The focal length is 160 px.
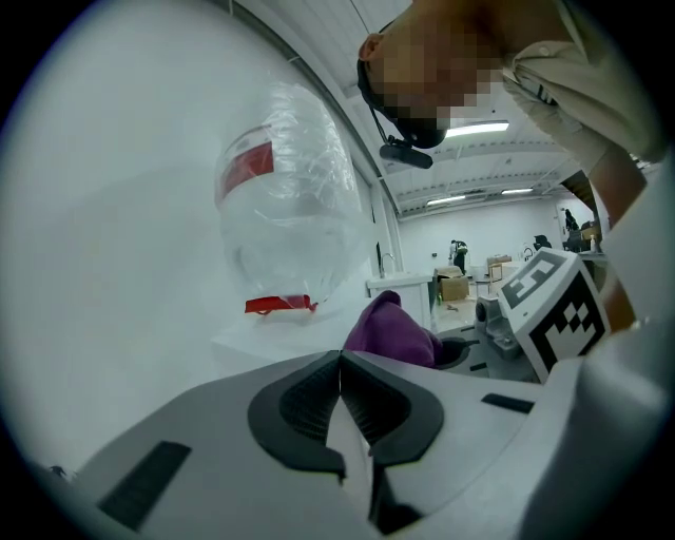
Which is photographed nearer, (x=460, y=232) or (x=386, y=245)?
(x=386, y=245)

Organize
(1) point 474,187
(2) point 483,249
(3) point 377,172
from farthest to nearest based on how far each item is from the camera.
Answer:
(2) point 483,249, (1) point 474,187, (3) point 377,172

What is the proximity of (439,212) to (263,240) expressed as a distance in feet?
20.586

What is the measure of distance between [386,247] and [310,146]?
120.91 inches

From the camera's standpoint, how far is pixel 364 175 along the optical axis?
2.758 metres

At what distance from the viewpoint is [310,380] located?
74 mm

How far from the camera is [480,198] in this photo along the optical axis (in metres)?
4.036

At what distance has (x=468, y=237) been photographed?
4.578 meters

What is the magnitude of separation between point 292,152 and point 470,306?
3471mm

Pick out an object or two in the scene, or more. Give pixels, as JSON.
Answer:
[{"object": "clear plastic bottle", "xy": [286, 201]}, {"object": "white water dispenser", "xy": [258, 343]}, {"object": "purple terry cloth", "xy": [392, 332]}]

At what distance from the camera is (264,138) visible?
7.91 inches

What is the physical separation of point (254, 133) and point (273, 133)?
0.115ft

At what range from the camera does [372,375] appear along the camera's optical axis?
7.2 cm

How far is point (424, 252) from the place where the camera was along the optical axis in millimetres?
5157

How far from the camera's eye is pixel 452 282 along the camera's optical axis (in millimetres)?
3020

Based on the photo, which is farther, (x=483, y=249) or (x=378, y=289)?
(x=483, y=249)

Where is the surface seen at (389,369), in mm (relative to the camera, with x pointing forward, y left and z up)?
(77, -28, -55)

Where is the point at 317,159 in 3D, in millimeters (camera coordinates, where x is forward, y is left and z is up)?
(231, 33, 182)
